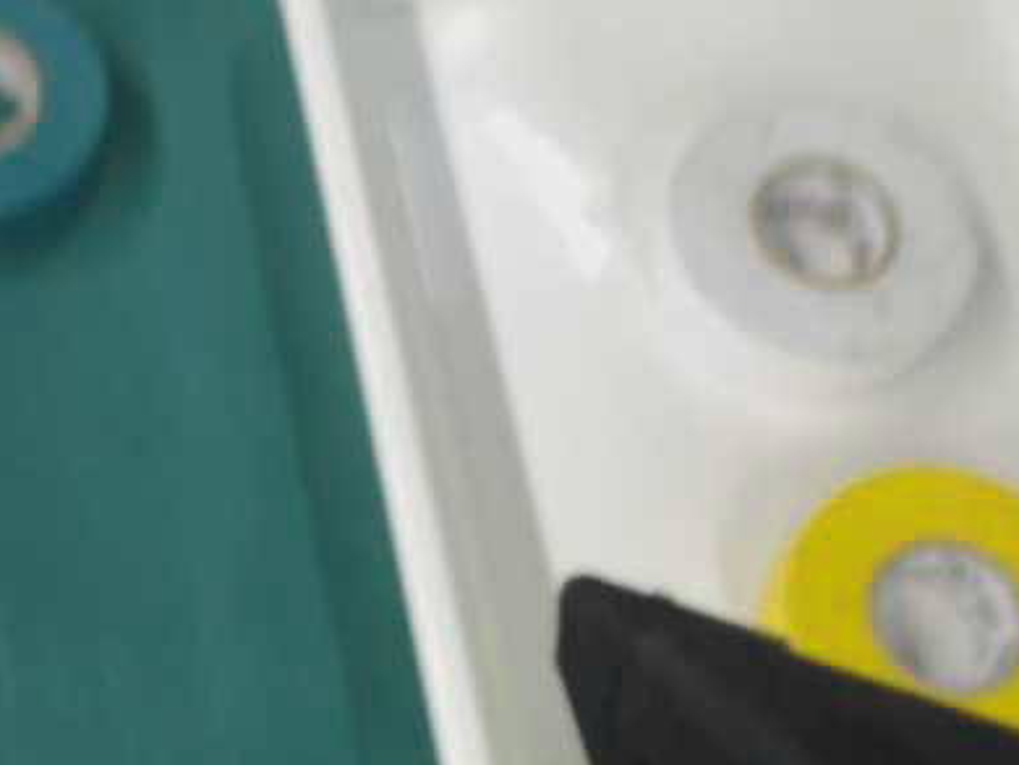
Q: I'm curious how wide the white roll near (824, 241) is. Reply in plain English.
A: I'd say 7.6 centimetres.
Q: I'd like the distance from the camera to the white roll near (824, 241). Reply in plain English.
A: Approximately 41.1 centimetres.
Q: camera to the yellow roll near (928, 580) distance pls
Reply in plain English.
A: Depth: 38.1 centimetres.
